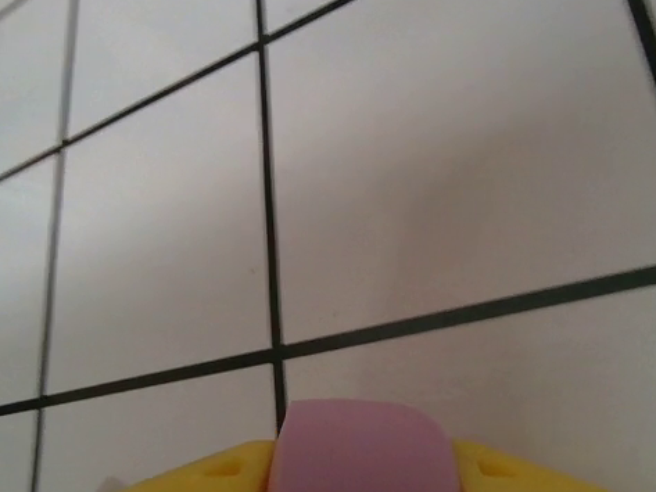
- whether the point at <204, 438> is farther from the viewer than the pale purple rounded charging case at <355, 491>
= yes
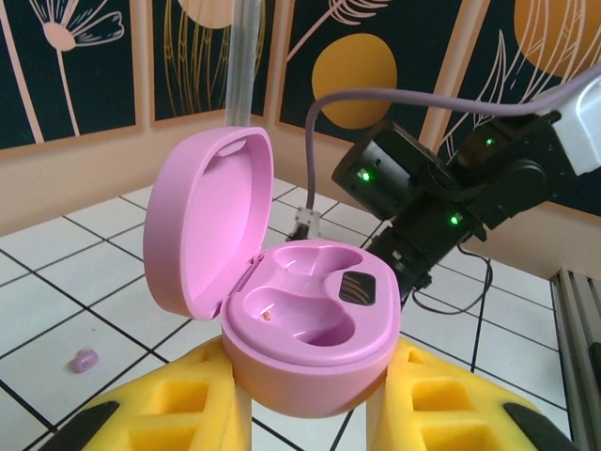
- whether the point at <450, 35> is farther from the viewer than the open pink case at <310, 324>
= yes
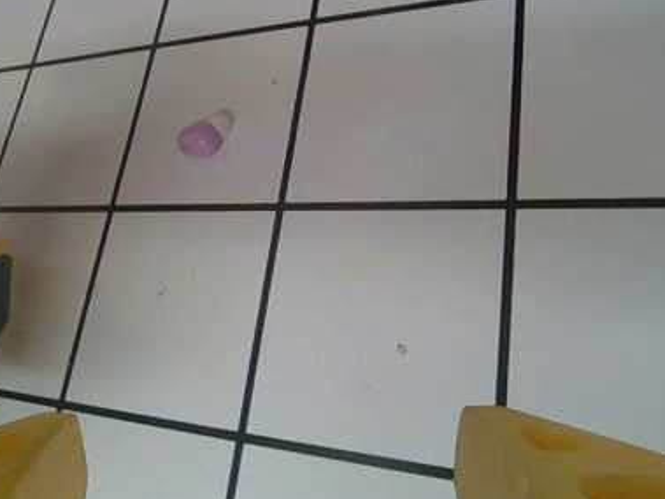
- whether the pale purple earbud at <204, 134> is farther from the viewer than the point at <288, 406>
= yes
